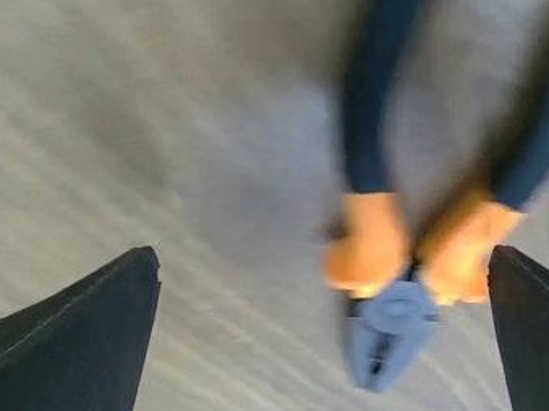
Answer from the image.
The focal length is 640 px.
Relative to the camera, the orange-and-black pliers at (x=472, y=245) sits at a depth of 15.5 centimetres.
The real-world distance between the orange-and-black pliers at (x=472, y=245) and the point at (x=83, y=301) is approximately 9.2 centimetres.
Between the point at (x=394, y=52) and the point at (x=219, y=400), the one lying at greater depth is the point at (x=219, y=400).
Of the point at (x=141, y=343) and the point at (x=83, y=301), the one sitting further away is the point at (x=141, y=343).
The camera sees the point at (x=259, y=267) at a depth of 18.3 centimetres.
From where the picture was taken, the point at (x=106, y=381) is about 12.2 centimetres away.
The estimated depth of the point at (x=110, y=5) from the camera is 13.3 centimetres.
